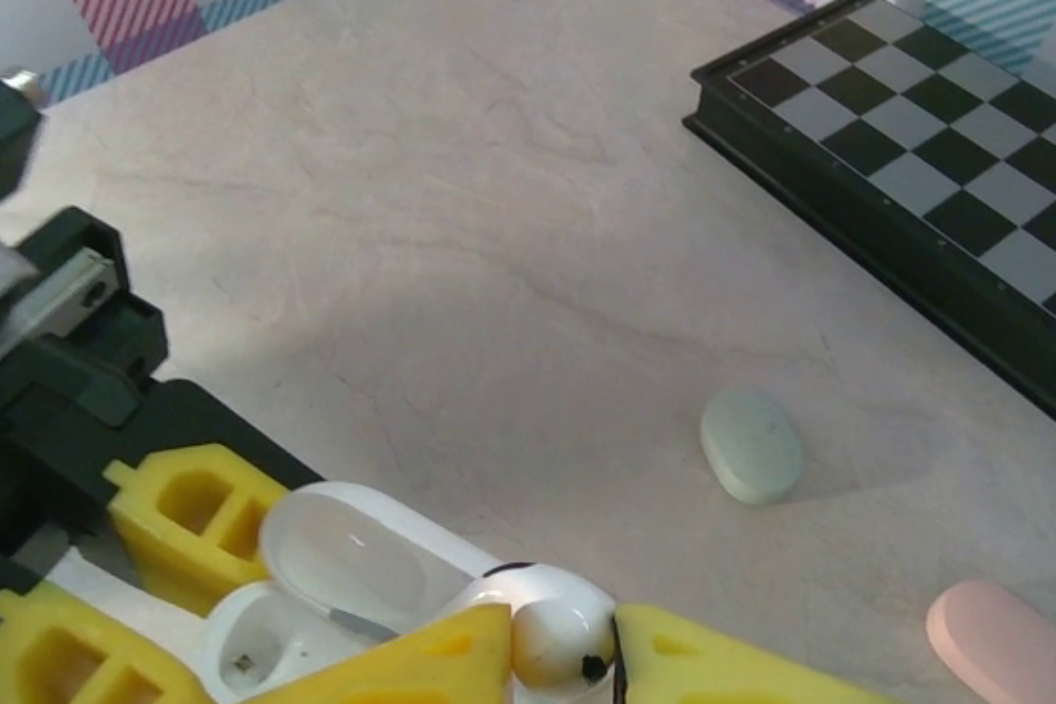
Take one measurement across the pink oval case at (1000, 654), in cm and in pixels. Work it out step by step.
Real size ≈ 4.4 cm
Edge pixels: (970, 688), (1037, 614)
Apparent size = √((1037 − 970)² + (688 − 614)²) = 100 px
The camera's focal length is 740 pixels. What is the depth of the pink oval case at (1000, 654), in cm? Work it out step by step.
Distance from the camera = focal length × real size / apparent size = 740 × 4.4 / 100 = 32.6 cm
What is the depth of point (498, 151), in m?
0.514
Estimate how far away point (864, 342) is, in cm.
42.9
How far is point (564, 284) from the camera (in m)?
0.451
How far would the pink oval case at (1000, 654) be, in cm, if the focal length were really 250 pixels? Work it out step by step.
Distance from the camera = focal length × real size / apparent size = 250 × 4.4 / 100 = 11.0 cm
